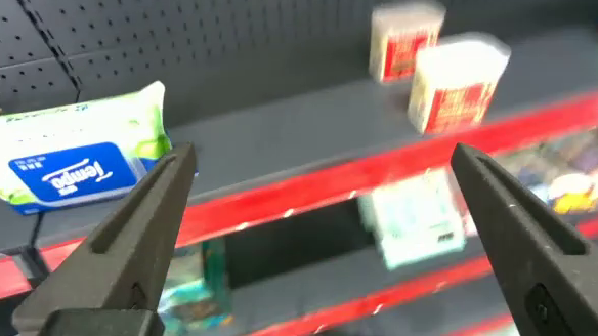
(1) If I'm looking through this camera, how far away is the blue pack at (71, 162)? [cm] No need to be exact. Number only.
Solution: 31
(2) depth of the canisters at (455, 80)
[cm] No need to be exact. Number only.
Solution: 32
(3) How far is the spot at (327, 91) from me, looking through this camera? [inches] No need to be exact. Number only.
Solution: 18
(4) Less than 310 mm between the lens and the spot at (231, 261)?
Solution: no
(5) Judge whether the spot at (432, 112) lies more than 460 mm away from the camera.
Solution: no
